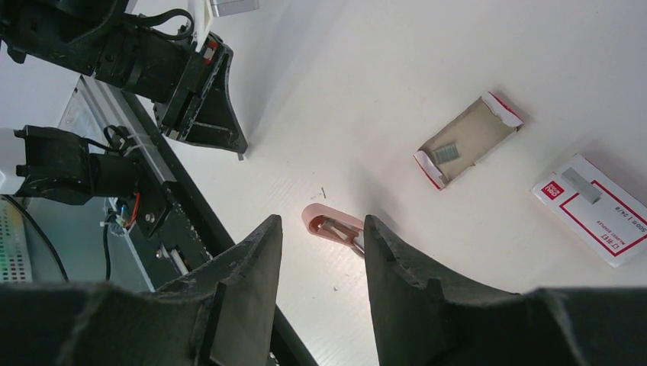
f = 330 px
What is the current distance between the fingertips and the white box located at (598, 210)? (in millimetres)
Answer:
186 mm
